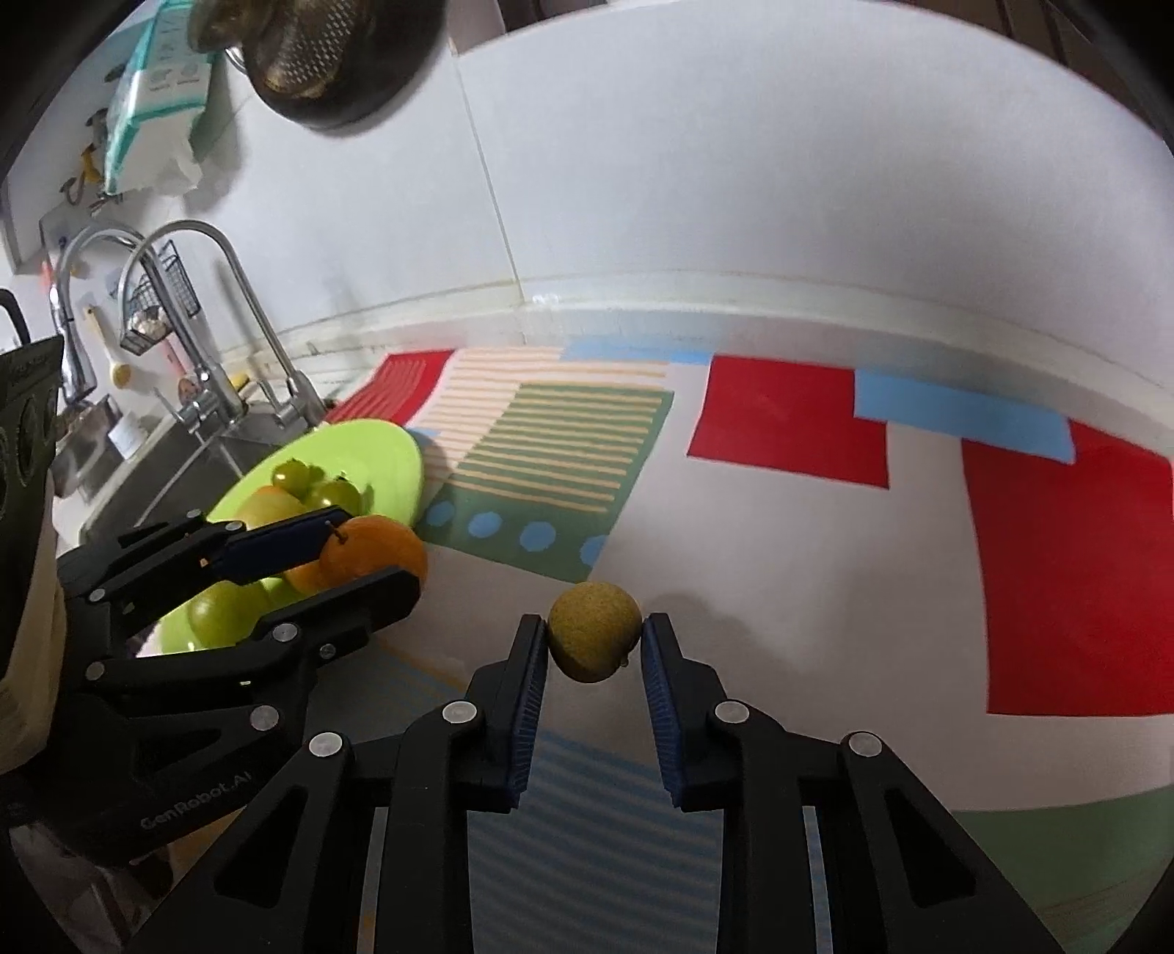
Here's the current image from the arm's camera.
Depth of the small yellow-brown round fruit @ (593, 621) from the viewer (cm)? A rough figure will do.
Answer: Its depth is about 11 centimeters.
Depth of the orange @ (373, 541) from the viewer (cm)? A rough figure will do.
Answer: Its depth is about 14 centimeters.
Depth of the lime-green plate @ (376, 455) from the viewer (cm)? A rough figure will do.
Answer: Its depth is about 26 centimeters.
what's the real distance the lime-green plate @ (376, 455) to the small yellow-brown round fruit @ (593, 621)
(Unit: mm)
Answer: I'd say 213 millimeters.
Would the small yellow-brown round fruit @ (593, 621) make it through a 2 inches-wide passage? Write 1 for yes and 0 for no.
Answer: 1
